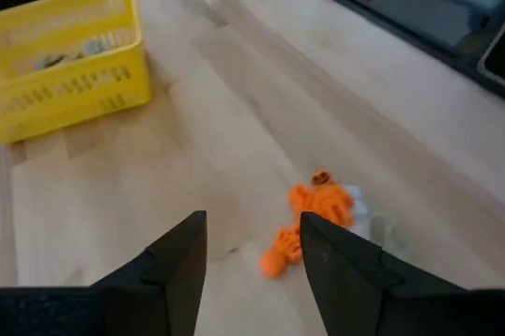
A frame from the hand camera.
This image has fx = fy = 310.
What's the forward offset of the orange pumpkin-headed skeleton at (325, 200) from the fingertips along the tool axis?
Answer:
4.1 cm forward.
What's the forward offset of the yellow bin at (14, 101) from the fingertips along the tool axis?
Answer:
11.5 cm forward.
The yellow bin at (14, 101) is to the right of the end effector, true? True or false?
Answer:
false
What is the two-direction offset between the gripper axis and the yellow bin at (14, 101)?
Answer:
15.7 cm left, then 3.0 cm up.
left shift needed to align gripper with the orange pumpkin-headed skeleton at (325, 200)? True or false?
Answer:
false
